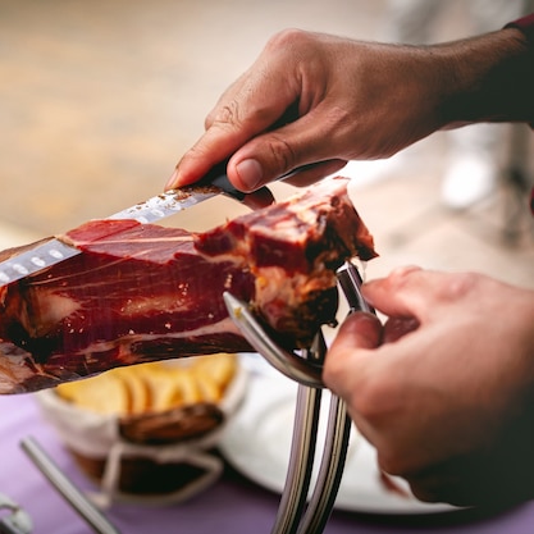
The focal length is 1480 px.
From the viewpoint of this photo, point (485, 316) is 74 cm away.
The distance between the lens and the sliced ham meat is 88 cm.
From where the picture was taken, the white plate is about 124 cm away.
